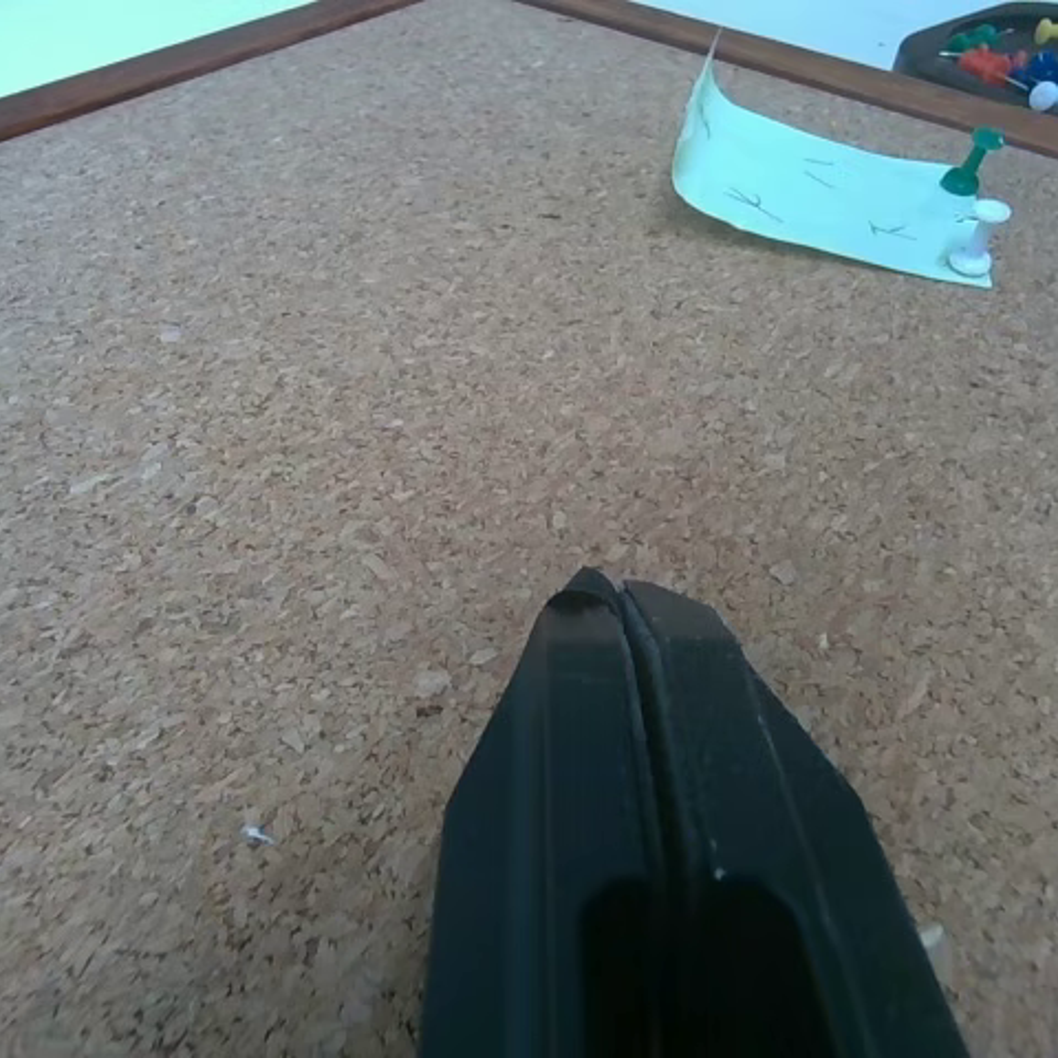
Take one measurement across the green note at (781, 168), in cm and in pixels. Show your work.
Actual size ~ 6.4 cm
Edges: (684, 124), (950, 247)
Apparent size = sqrt((950 - 684)**2 + (247 - 124)**2) = 293 px
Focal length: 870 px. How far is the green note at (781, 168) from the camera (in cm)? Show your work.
Distance = focal length * actual size / apparent size = 870 * 6.4 / 293 = 19.0 cm
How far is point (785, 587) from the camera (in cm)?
11.4
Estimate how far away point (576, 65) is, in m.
0.235
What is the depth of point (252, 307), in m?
0.154
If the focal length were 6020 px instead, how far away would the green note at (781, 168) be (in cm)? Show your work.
Distance = focal length * actual size / apparent size = 6020 * 6.4 / 293 = 131.5 cm
